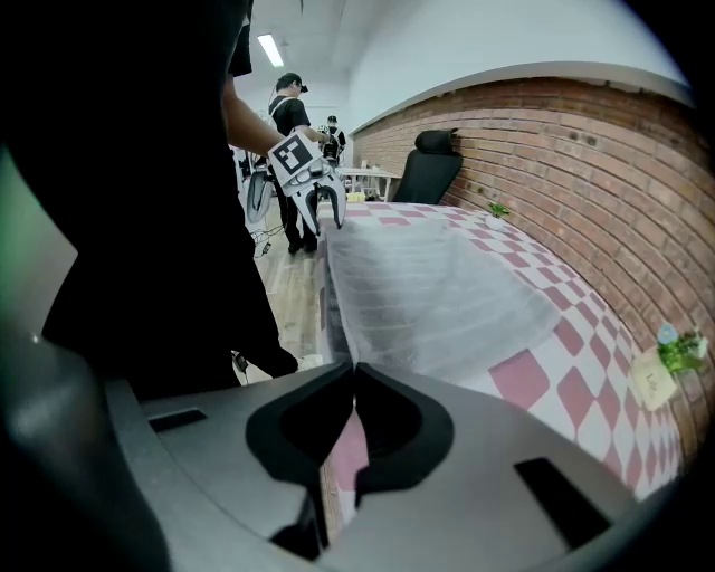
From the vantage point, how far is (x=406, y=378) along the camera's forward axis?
78mm

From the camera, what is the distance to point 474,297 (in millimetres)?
214

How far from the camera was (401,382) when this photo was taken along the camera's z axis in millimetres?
73

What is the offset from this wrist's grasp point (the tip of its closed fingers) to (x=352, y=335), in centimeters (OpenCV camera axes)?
(-0.1, 0.2, 5.6)

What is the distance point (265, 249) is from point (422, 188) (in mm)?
1671

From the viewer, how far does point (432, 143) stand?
0.818 meters

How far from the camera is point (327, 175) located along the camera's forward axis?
0.975 feet

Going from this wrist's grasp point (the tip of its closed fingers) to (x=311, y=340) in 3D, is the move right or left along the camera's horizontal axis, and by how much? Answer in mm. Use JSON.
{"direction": "left", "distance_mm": 290}

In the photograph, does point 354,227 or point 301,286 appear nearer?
point 354,227

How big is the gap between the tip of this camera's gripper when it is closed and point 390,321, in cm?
8.4

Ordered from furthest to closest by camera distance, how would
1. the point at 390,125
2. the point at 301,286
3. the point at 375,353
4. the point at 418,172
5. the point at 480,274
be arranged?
1. the point at 390,125
2. the point at 301,286
3. the point at 418,172
4. the point at 480,274
5. the point at 375,353

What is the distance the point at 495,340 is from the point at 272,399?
0.227m

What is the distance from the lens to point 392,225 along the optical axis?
413 mm

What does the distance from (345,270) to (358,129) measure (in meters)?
3.574

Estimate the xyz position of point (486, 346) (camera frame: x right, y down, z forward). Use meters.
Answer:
(0.144, 0.075, 0.159)

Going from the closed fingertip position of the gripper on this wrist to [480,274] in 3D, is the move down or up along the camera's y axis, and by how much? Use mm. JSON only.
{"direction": "up", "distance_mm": 65}

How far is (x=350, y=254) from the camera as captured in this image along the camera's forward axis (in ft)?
0.924

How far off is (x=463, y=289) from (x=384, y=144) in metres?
2.319

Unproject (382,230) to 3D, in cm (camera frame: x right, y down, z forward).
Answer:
(5.0, -11.2, 36.5)

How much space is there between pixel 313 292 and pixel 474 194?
1260 millimetres

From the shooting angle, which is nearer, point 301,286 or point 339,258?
point 339,258

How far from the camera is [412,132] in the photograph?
3.886 ft

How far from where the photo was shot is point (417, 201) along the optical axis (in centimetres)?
100.5

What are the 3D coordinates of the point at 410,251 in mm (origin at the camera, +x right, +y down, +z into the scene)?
(92, -53, 298)

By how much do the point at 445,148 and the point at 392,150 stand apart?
111.1 cm

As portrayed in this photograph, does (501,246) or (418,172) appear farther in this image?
(418,172)

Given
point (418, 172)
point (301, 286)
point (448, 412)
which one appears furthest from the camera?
point (301, 286)
